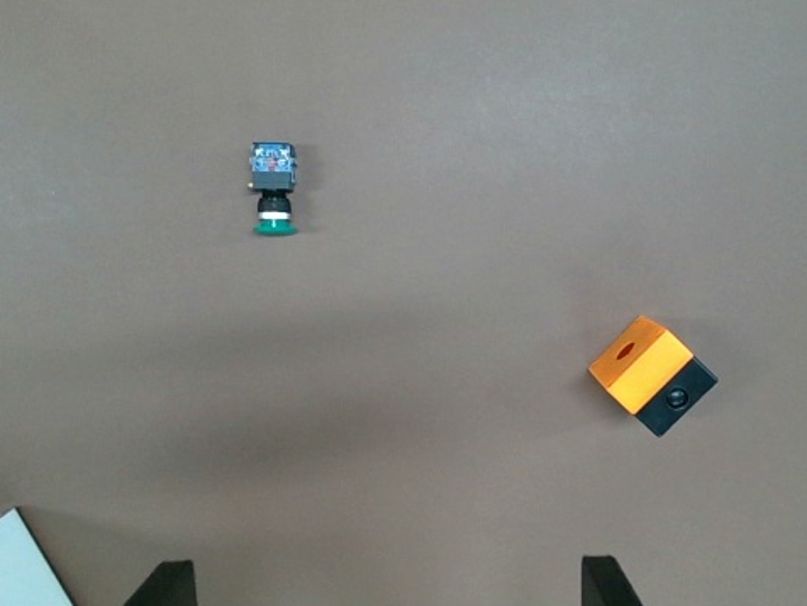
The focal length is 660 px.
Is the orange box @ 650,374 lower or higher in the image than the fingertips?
higher

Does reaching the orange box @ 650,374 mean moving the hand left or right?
right

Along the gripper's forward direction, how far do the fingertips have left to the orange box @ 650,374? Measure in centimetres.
38.7 cm

